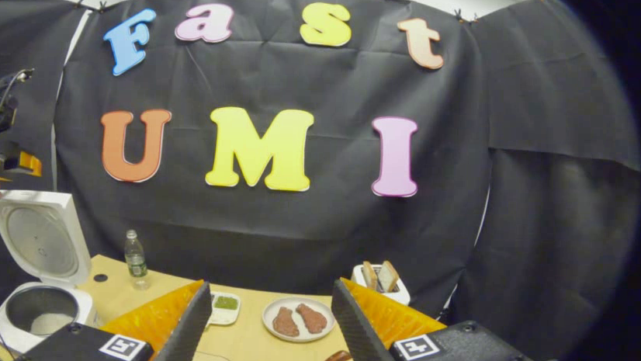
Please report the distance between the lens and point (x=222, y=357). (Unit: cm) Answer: 39.6 centimeters
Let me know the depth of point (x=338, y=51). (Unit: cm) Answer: 81.0 centimeters
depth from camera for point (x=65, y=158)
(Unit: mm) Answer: 602 millimeters
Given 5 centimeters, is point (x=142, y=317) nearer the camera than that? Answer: nope
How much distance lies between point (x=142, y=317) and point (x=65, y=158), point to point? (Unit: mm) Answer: 1099 millimeters
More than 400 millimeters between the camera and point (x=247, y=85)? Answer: yep
